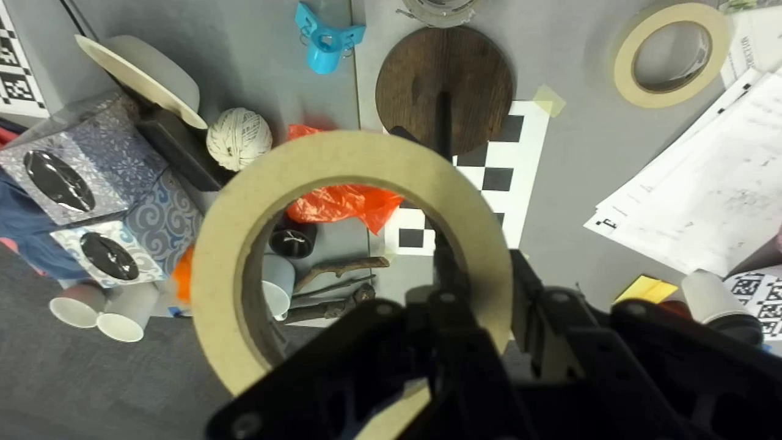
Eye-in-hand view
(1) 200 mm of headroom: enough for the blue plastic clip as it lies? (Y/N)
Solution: Y
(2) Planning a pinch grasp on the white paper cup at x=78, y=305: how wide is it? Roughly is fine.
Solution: 84 mm
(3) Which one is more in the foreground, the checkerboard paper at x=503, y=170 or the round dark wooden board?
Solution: The round dark wooden board
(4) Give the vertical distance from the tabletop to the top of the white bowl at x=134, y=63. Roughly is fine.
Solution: 115 mm
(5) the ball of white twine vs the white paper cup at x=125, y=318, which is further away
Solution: The white paper cup
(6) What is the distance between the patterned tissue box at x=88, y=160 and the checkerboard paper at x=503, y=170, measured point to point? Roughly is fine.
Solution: 529 mm
